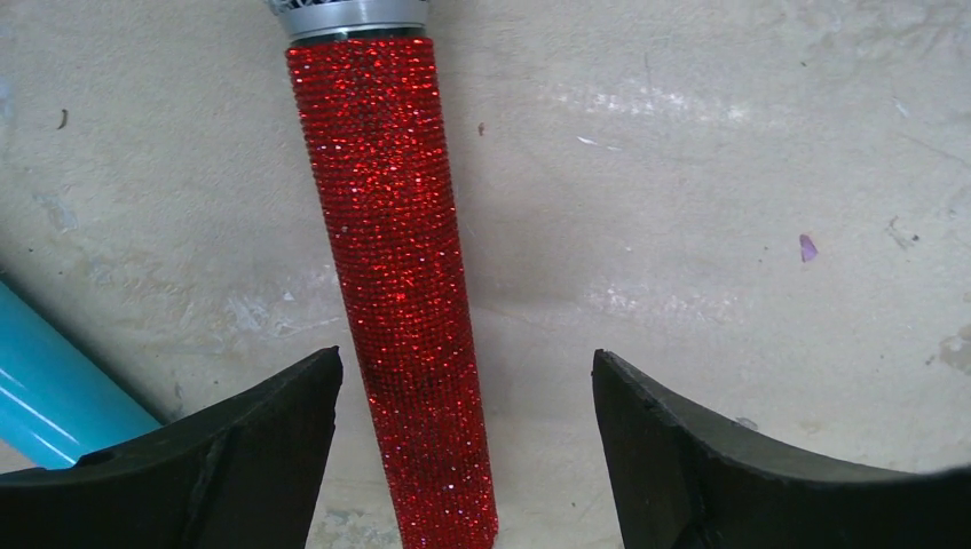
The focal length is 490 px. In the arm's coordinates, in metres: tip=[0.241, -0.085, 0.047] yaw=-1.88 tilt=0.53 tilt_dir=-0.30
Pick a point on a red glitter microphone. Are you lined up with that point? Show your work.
Red glitter microphone: pixel (362, 52)
Where the gripper would land: (467, 352)
Error right in the picture ≈ -0.024 m
Error up in the picture ≈ 0.084 m
Picture right, in the arm's axes = (cos(yaw), sin(yaw)) = (cos(-1.88), sin(-1.88)) = (-0.304, -0.953)
Picture up, in the arm's axes = (-sin(yaw), cos(yaw)) = (0.953, -0.304)
Move = error right * picture right + error up * picture up = -0.024 * (-0.304, -0.953) + 0.084 * (0.953, -0.304) = (0.087, -0.003) m
Target = tip + move = (0.241, -0.085) + (0.087, -0.003) = (0.328, -0.088) m
Distance to move = sqrt(0.087^2 + (-0.003)^2) = 0.087 m
Lined up (within 0.02 m)? 0.087 >= 0.02, so no
